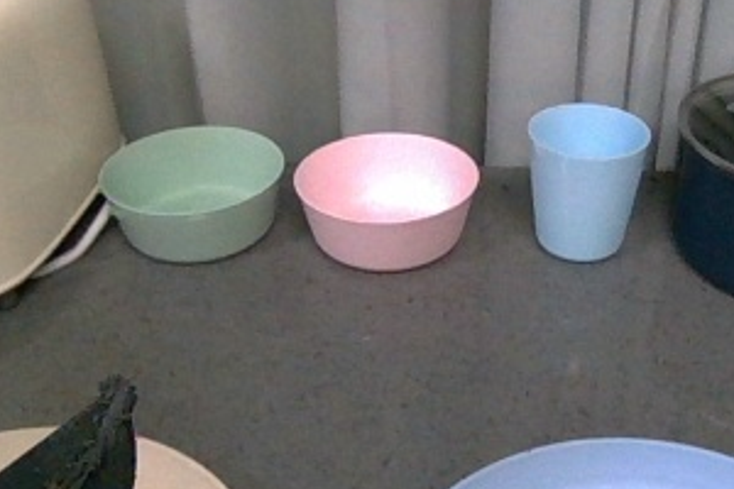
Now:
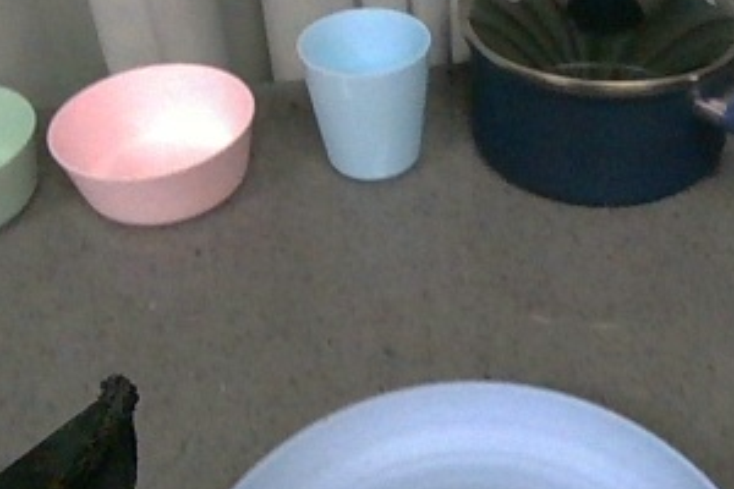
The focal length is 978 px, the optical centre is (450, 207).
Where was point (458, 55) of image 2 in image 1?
[663, 164]
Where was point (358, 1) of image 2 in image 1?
[581, 99]
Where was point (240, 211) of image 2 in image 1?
[451, 271]
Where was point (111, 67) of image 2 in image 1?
[347, 134]
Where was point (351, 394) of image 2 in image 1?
[543, 442]
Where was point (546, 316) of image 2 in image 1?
out of view
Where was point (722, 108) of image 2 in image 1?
out of view
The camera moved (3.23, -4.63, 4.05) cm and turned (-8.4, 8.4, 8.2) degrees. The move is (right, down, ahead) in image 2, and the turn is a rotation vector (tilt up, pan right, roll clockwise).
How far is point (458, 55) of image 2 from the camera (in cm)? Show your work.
Match in image 1: (663, 164)
Lens distortion: small
Corrected for the turn = (663, 164) rotated by (8.4, -8.4, -8.2) degrees = (501, 1)
Shift in y = 1 - 55 = -54 px
Pixels from centre = 1 - 207 = -206 px
Depth = (focal length * move down - pixels from centre * move ahead) / shift = (978 * (-4.63) - (-206) * 4.05) / (-54) = (-4528.14 - (-834.3)) / (-54) = -3693.84 / (-54) = 68.4 cm
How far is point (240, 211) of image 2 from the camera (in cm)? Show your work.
Match in image 1: (451, 271)
Lens distortion: small
Corrected for the turn = (451, 271) rotated by (8.4, -8.4, -8.2) degrees = (306, 137)
Shift in y = 137 - 211 = -74 px
Pixels from centre = 137 - 207 = -70 px
Depth = (focal length * move down - pixels from centre * move ahead) / shift = (978 * (-4.63) - (-70) * 4.05) / (-74) = (-4528.14 - (-283.5)) / (-74) = -4244.64 / (-74) = 57.4 cm
